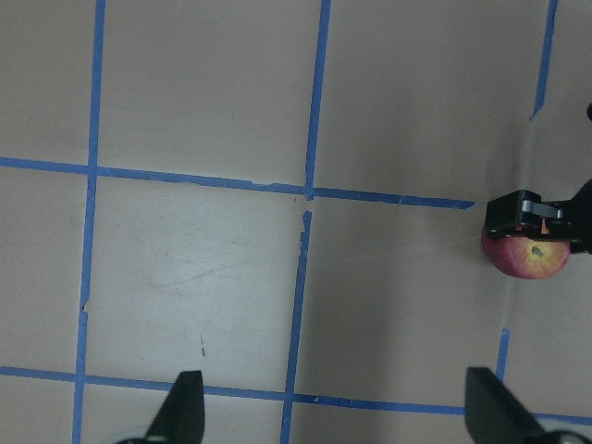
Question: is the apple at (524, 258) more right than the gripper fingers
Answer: Yes

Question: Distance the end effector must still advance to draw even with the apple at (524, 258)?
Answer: 26 centimeters

